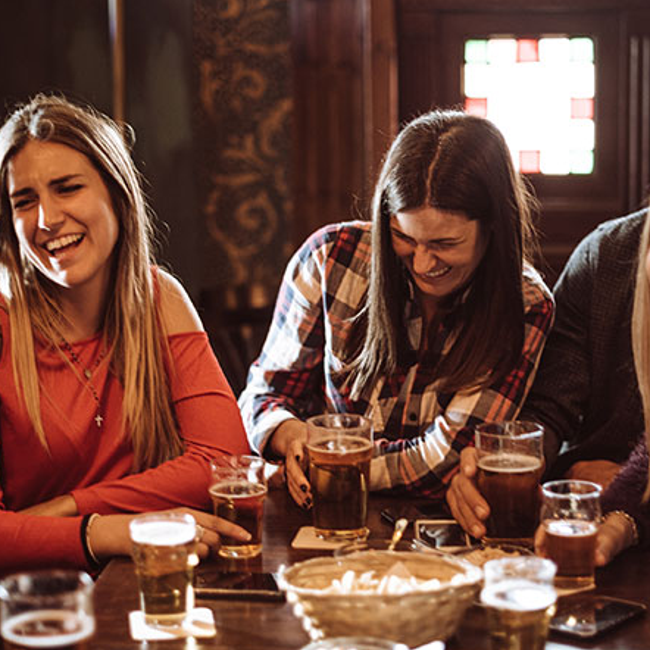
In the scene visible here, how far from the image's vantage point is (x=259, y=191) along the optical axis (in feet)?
18.2

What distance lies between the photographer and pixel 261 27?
5.41 meters

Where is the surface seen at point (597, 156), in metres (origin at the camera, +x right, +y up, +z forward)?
(1.21, 0.75, 5.66)

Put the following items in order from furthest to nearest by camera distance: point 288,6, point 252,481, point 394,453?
point 288,6 → point 394,453 → point 252,481

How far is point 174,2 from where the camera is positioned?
5452mm

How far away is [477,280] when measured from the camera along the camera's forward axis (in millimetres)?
2477

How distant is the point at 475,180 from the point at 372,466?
0.57 meters

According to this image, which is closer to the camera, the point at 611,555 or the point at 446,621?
the point at 446,621

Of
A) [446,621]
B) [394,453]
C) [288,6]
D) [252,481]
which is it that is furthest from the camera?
[288,6]

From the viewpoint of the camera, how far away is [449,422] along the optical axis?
7.81 feet

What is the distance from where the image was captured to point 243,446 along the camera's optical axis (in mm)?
2309

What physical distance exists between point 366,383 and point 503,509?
2.21 ft

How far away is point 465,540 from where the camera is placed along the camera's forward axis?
190 centimetres

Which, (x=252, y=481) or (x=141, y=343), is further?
(x=141, y=343)

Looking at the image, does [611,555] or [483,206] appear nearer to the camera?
[611,555]

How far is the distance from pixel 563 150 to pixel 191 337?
11.9 ft

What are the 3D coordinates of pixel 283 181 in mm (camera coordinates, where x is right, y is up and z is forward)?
(-180, 618, 5516)

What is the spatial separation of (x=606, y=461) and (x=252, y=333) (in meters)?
1.64

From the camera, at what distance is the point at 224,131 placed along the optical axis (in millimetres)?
5503

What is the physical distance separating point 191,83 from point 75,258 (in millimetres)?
3352

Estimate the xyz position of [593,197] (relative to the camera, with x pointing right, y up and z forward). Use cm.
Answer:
(119, 56, 565)

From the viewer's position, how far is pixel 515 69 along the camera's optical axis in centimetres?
562

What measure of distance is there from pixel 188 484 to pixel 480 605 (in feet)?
2.19
